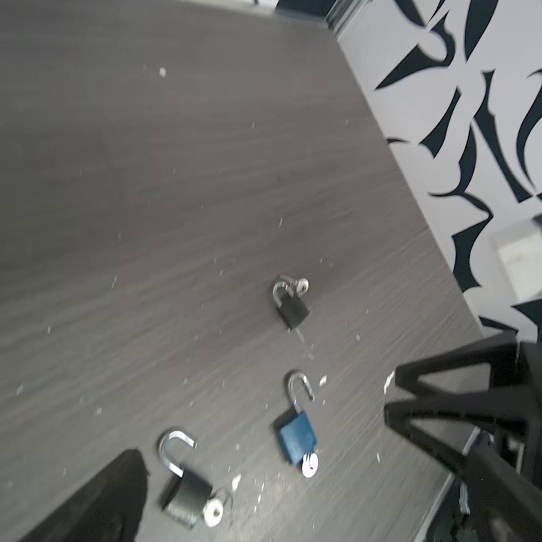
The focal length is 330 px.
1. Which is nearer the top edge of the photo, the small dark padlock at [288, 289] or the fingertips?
The small dark padlock at [288, 289] is nearer the top of the photo than the fingertips.
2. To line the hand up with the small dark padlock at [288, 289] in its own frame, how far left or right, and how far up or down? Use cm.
The gripper should go 1.1 cm left and 9.9 cm down.
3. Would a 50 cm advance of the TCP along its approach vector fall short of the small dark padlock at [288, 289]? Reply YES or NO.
NO
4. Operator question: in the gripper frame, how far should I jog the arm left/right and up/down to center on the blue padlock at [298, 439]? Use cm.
Aligning the claw with the blue padlock at [298, 439] in gripper coordinates takes 0.1 cm left and 19.7 cm down.
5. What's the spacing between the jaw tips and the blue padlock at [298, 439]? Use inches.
Estimated at 10.3 in.
